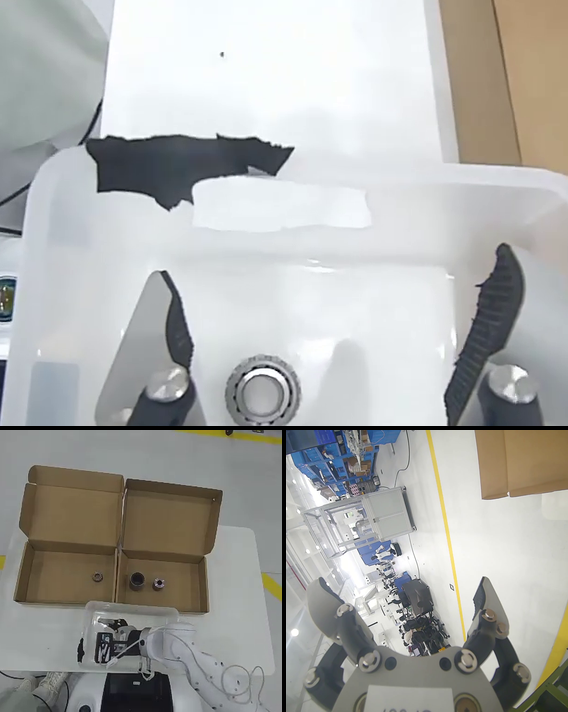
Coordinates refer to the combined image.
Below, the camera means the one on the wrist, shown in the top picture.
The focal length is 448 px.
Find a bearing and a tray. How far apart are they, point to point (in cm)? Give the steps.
Bearing: pixel (261, 394), depth ≈ 21.8 cm
Tray: pixel (392, 174), depth ≈ 15.9 cm
Difference across the image ≈ 11.0 cm
Depth difference = 21.8 - 15.9 = 5.9 cm
Total distance = √(difference across the image² + depth difference²) = √(11.0² + 5.9²) = 12.5 cm
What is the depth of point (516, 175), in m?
0.16
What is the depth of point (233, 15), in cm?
27.8
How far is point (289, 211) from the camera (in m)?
0.19
